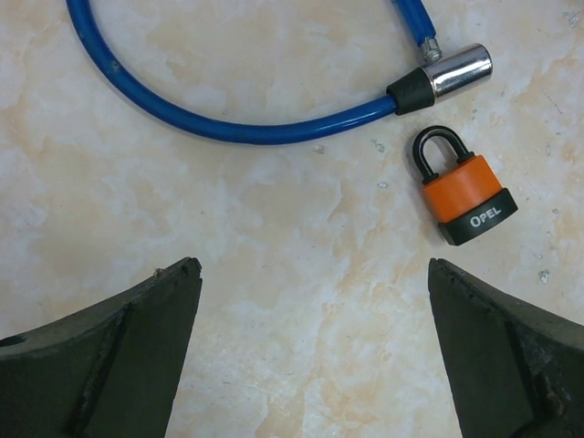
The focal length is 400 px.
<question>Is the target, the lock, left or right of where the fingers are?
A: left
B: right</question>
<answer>B</answer>
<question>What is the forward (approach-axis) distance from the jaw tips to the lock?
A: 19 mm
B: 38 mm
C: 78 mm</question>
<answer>C</answer>
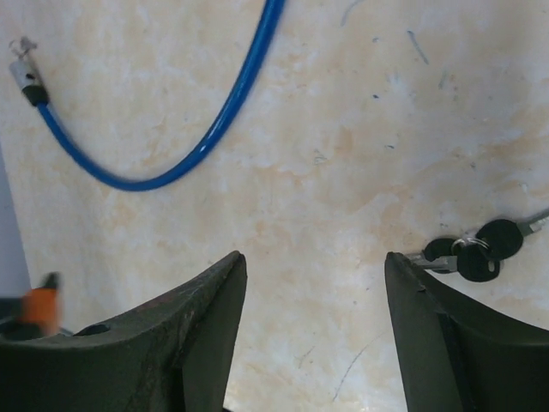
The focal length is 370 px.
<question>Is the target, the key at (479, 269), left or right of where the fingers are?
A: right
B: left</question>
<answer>A</answer>
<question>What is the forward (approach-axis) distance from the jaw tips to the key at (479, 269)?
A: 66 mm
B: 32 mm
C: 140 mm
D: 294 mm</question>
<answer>B</answer>
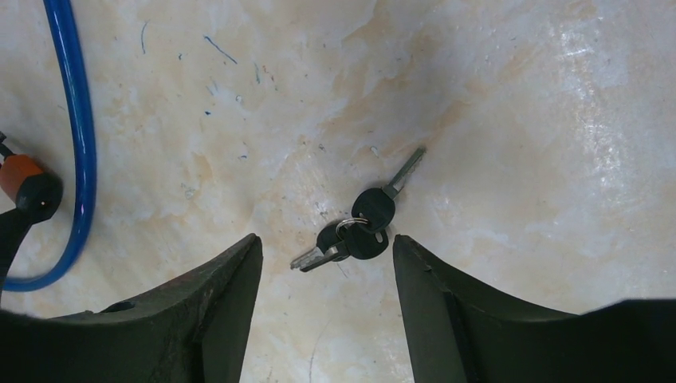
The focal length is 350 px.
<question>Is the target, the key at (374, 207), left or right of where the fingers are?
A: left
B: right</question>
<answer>B</answer>
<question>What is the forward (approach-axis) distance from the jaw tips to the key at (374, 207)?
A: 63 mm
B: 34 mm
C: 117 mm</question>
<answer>B</answer>
